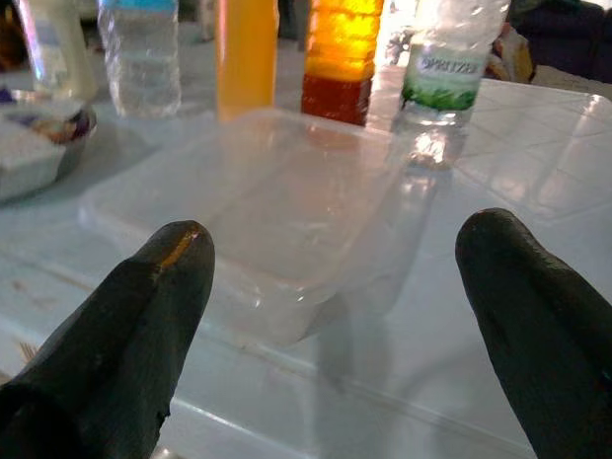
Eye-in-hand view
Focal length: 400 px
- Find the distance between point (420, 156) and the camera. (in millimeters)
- 356 millimeters
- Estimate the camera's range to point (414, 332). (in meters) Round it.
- 0.18 meters
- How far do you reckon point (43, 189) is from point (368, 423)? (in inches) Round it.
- 9 inches
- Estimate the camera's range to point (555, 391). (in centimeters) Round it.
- 7 centimeters
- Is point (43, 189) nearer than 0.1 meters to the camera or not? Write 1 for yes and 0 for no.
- 0
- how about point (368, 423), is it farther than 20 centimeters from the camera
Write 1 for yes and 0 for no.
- 0
